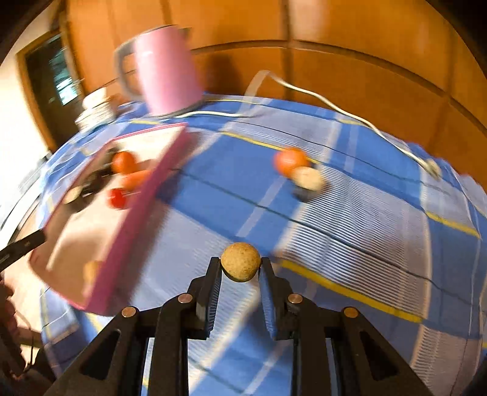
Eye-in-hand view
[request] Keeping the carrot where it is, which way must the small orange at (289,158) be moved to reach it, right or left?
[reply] Left
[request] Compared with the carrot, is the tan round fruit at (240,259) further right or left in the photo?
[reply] Right
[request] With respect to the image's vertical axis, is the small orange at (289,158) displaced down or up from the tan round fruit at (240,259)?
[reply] Up
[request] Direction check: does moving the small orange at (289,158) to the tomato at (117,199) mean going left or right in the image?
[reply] Left
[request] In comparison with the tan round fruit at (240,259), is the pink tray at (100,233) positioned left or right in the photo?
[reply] Left
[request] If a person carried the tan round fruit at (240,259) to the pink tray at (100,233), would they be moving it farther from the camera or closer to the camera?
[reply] Farther
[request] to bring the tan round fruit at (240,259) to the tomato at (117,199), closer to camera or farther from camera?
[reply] Farther
